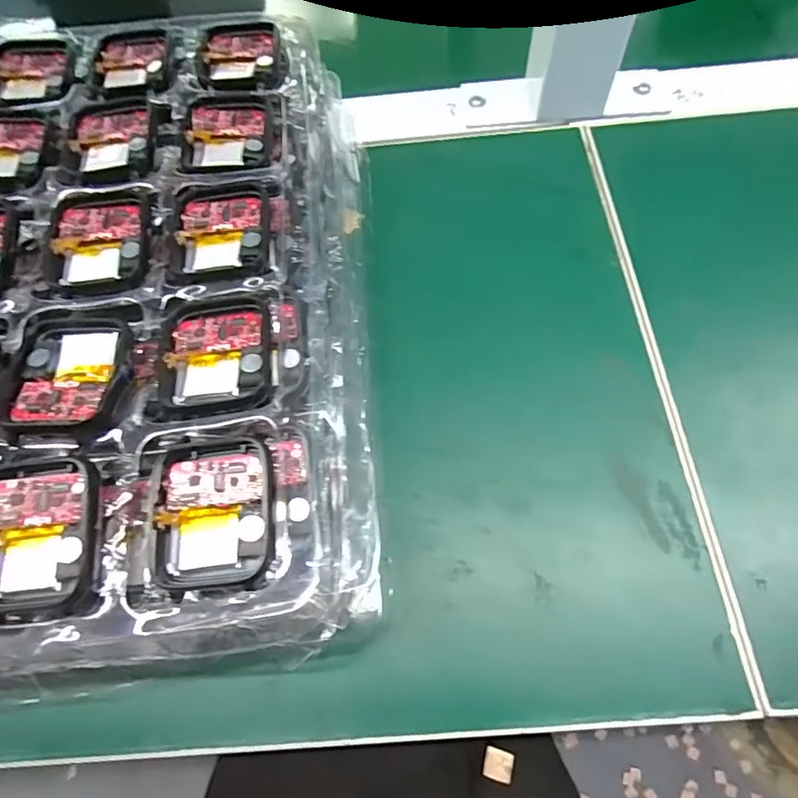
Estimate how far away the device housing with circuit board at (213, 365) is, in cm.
18.1
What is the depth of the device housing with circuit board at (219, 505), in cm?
15.8
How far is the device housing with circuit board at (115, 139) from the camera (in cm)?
22.6
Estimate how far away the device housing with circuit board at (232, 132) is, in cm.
22.7
